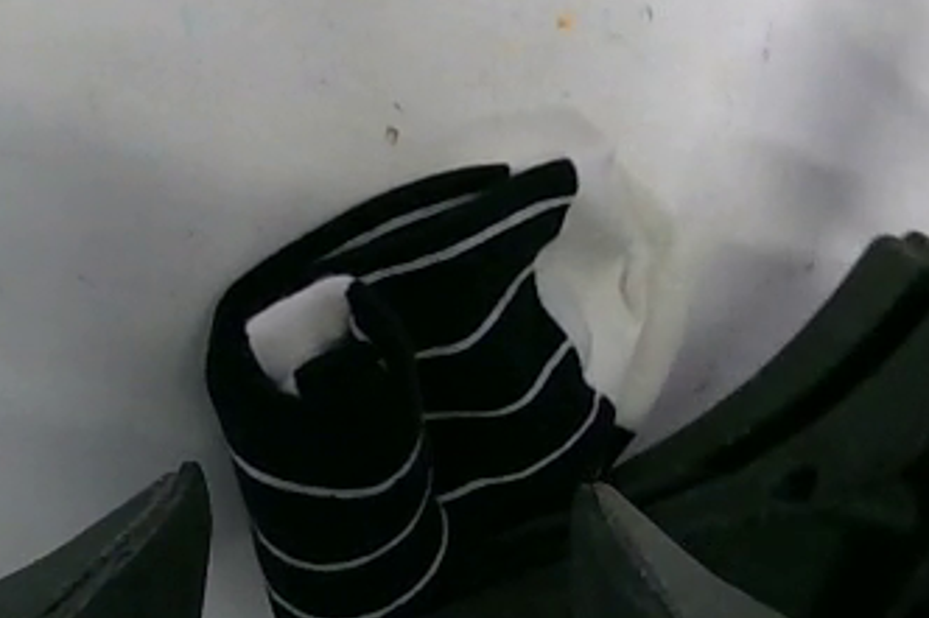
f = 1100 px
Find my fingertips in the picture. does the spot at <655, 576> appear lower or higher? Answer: lower
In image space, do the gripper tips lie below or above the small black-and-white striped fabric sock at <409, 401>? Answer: below
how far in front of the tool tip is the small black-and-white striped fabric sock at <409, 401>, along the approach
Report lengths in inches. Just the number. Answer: 1.4
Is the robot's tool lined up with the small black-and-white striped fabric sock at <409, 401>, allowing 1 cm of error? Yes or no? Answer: no
